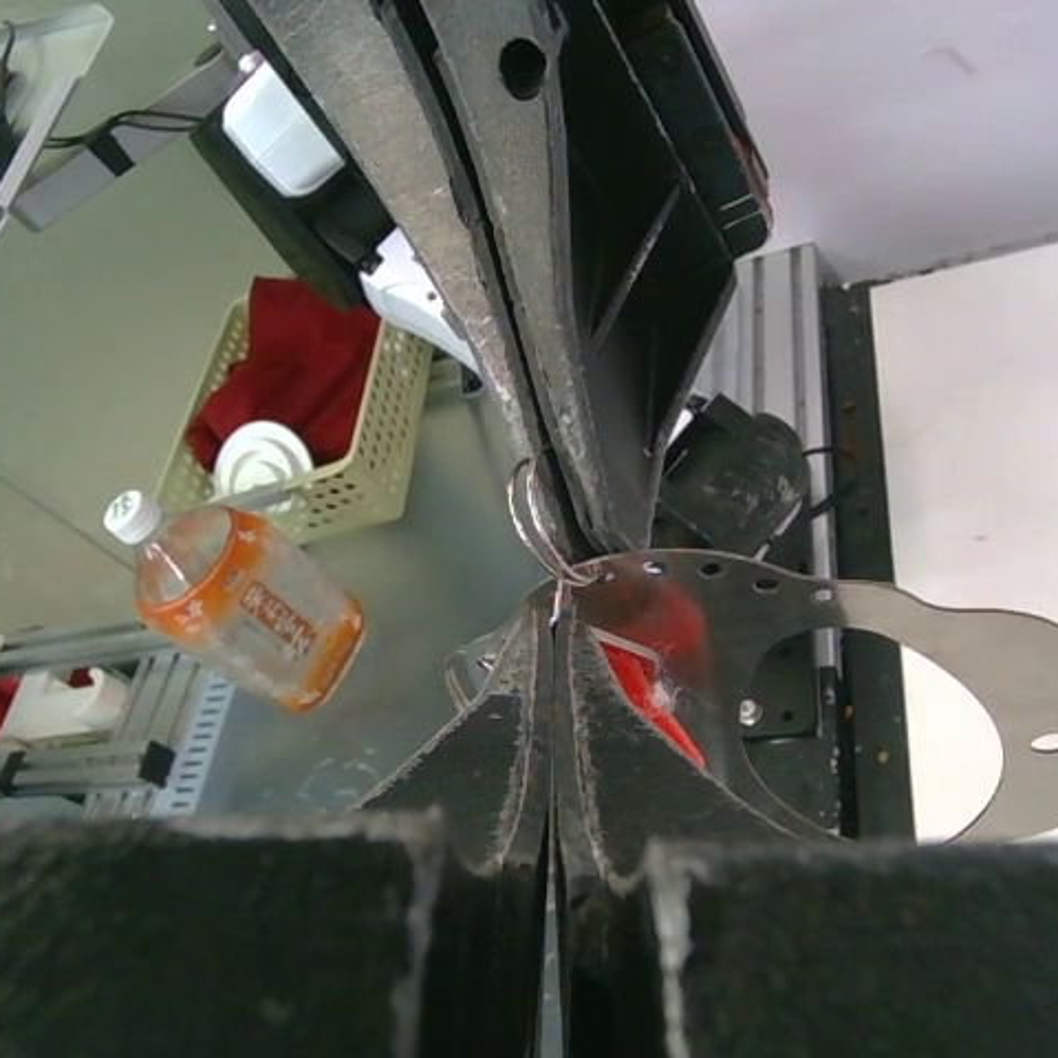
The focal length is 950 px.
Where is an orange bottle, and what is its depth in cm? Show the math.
Position in the image: (247, 607)
Endpoints: (111, 507), (347, 669)
Apparent size = √((347 - 111)² + (669 - 507)²) = 286 px
True size ≈ 19.6 cm
Distance from the camera = focal length · true size / apparent size = 950 · 19.6 / 286 = 65.1 cm
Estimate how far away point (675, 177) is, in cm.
18.2
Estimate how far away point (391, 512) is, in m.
0.771
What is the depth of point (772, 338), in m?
0.709
